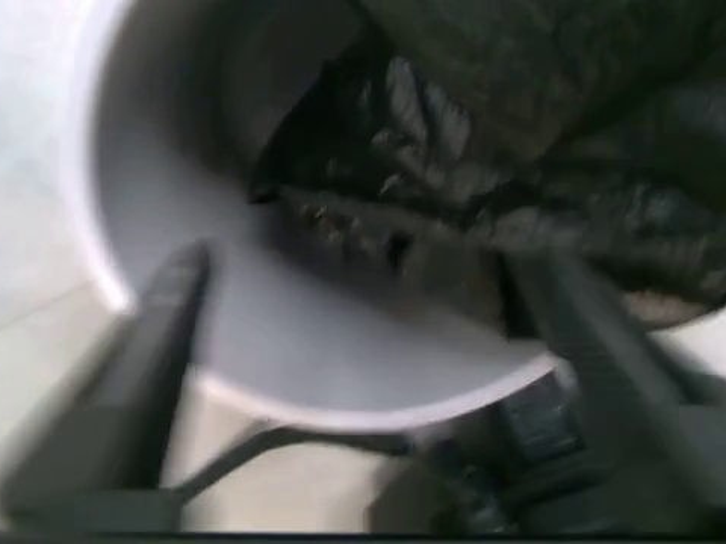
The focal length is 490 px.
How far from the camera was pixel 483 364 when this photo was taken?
246 mm

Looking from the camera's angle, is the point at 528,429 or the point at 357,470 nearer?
the point at 528,429

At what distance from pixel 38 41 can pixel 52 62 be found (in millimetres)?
16

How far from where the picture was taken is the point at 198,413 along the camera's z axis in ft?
1.851

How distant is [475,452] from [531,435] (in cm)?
10.6

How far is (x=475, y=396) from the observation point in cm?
23.6

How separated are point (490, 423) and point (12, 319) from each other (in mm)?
485

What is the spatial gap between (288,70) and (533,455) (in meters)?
0.392

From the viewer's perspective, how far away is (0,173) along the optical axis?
1.271 feet

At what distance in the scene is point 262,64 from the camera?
0.367m

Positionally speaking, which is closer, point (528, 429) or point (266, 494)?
point (528, 429)

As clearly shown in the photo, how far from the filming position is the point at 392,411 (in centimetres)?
23.7

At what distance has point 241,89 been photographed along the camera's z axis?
369 millimetres

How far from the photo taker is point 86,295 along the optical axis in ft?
1.495

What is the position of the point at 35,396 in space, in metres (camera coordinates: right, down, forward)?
(-0.358, 0.136, 0.511)

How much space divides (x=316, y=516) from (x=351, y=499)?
0.195 ft

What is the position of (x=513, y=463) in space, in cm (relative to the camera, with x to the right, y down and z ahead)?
(13.7, 17.6, 46.0)

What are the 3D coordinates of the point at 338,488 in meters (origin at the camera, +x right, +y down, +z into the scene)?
(-0.035, 0.291, 0.657)

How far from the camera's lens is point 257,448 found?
60.9cm

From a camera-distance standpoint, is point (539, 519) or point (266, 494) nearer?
point (539, 519)

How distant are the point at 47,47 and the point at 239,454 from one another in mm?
482
